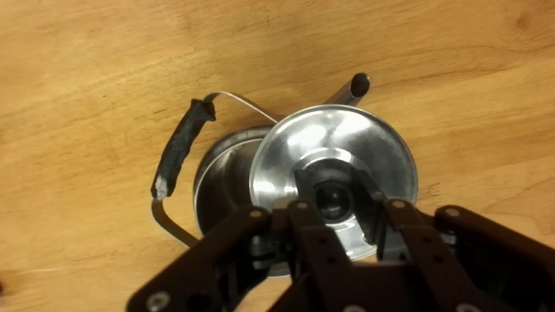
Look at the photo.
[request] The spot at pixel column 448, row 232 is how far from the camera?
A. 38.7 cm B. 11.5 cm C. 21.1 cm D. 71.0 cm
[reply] B.
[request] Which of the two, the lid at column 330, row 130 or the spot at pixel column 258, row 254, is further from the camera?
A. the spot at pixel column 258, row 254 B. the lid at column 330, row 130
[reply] B.
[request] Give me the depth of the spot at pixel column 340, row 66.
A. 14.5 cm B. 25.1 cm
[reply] B.
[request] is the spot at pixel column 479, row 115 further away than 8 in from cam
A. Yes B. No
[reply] A.
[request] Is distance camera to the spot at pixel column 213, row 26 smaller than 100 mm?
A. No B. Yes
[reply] A.
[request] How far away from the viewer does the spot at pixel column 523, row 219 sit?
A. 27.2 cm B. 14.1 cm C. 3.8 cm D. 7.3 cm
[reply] A.
